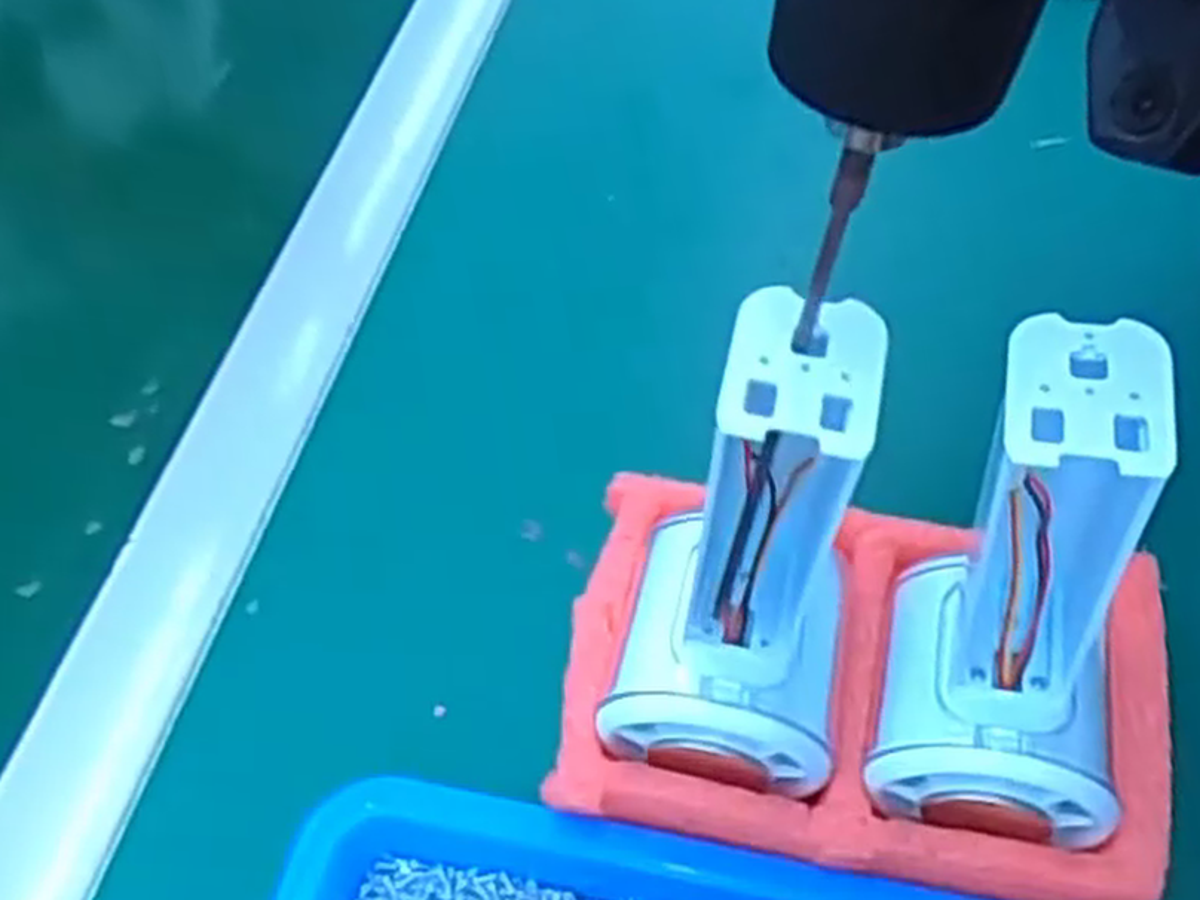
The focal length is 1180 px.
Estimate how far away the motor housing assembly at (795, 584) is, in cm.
25.7
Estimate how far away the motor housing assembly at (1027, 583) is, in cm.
24.5
